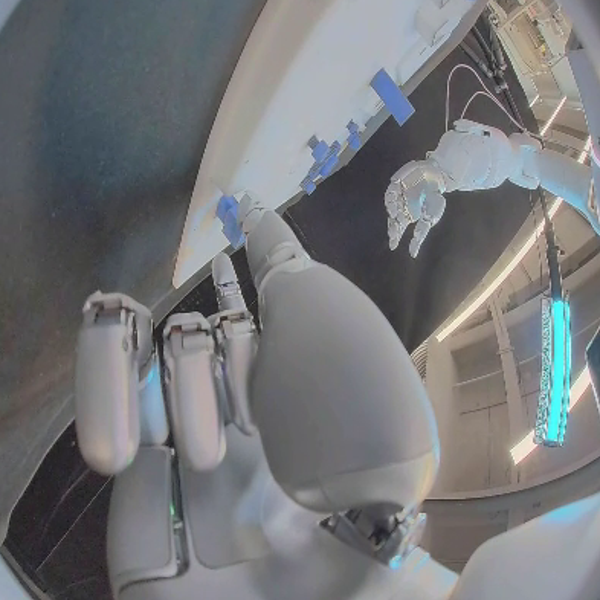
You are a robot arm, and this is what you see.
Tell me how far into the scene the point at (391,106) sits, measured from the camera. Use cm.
About 12 cm.

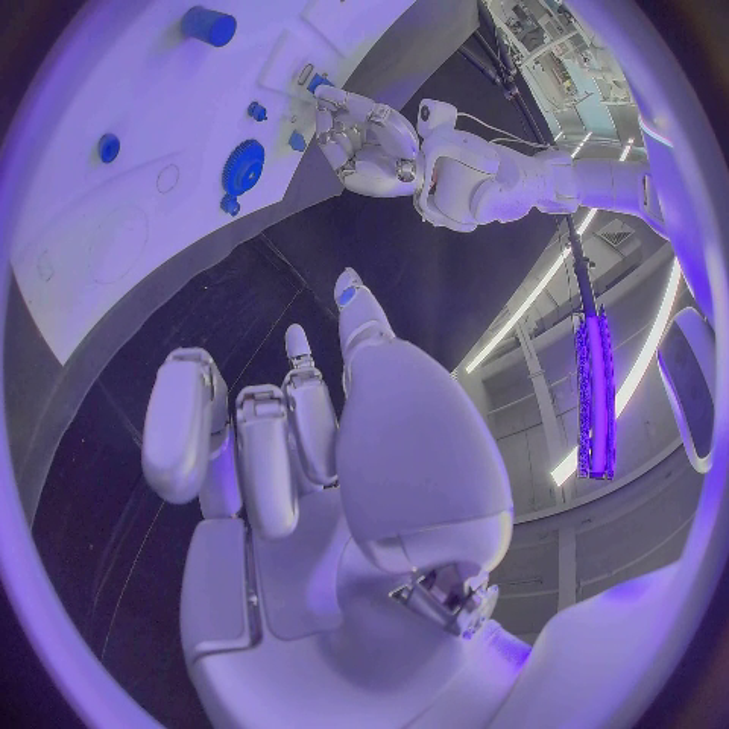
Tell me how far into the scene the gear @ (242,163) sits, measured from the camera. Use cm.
About 17 cm.

